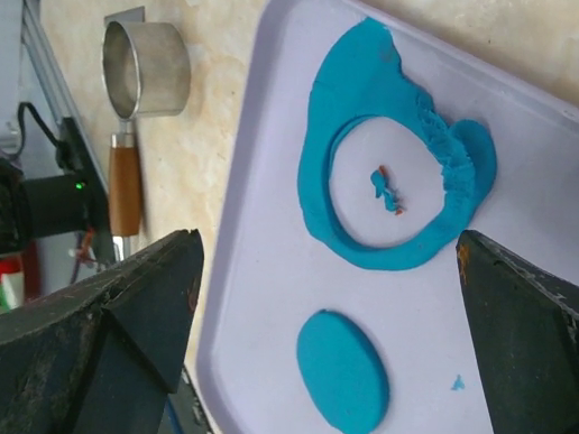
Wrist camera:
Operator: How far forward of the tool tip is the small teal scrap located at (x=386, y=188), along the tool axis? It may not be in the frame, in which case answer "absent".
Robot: About 4.6 centimetres.
